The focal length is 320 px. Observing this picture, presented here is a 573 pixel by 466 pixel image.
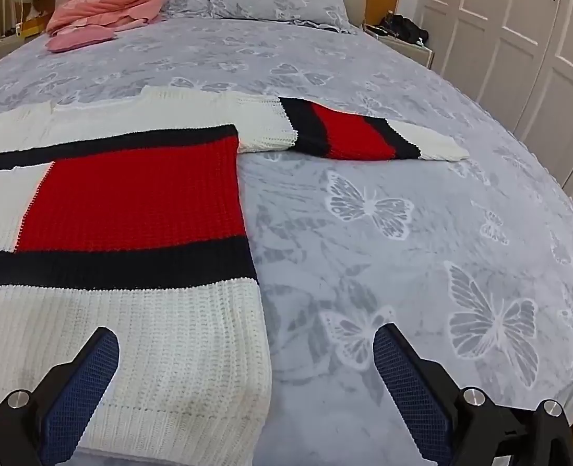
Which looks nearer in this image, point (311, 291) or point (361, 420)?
point (361, 420)

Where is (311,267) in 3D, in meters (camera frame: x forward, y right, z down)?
(0.283, 0.022, 0.030)

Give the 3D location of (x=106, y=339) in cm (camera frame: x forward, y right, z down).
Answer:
(9.3, -6.0, 3.6)

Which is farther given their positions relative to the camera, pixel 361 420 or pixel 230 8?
pixel 230 8

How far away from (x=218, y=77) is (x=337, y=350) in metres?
0.568

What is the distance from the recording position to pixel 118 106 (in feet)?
1.458

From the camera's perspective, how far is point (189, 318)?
0.223 m

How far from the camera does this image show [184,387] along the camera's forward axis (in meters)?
0.189

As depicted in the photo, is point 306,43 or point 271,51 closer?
point 271,51

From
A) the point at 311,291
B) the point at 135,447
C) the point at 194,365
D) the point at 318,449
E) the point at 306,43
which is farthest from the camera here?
the point at 306,43

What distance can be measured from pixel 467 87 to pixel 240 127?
1816 millimetres

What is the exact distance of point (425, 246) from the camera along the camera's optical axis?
0.331m

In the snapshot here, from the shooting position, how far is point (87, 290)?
0.217m

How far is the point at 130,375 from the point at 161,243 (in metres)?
0.116

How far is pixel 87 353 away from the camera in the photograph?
0.268ft

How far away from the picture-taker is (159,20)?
3.534ft

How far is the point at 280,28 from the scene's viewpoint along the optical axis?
3.709 feet

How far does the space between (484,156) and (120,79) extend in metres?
0.758

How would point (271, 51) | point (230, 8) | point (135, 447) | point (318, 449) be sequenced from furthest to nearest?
point (230, 8)
point (271, 51)
point (318, 449)
point (135, 447)

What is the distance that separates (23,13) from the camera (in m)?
1.222

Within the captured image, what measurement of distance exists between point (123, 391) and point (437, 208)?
39.0 cm

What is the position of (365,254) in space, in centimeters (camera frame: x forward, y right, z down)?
(30.6, 7.6, 2.0)

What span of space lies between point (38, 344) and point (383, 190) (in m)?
0.393
